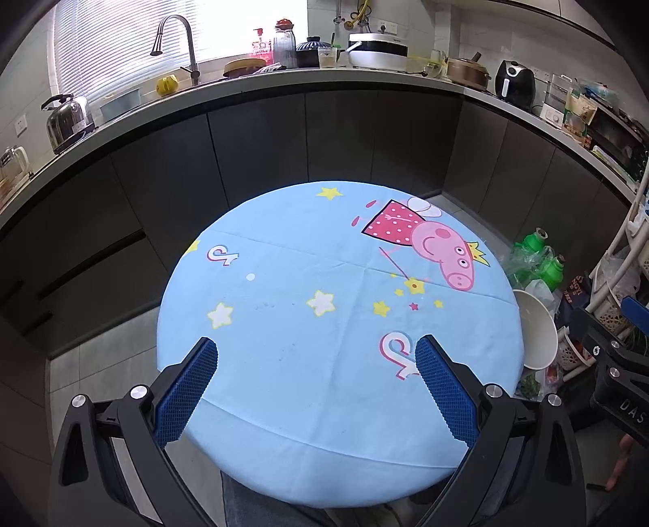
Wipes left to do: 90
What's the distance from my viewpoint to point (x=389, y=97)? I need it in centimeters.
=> That's 85.2 cm.
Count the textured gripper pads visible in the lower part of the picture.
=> Two
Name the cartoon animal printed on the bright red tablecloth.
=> It's a pig, but the tablecloth is light blue.
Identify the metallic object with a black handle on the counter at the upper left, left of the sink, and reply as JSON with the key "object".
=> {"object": "kettle"}
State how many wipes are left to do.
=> 90 wipes
